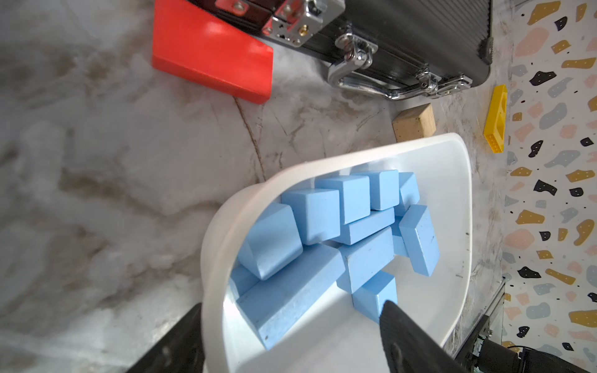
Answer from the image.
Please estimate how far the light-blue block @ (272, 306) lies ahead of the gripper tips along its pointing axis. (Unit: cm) 0.6 centimetres
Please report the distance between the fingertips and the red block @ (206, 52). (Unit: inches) 4.9 inches
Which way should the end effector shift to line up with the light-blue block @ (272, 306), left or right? left
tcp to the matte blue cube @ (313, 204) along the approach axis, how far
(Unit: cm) 4.6 centimetres
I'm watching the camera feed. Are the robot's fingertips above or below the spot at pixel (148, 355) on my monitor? above
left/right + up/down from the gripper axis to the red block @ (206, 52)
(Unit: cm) left 4.4 centimetres; up 9.9 centimetres
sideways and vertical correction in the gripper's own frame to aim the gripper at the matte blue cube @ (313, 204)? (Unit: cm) right 1.1 centimetres; up 2.6 centimetres
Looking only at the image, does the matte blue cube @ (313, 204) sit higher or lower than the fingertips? higher
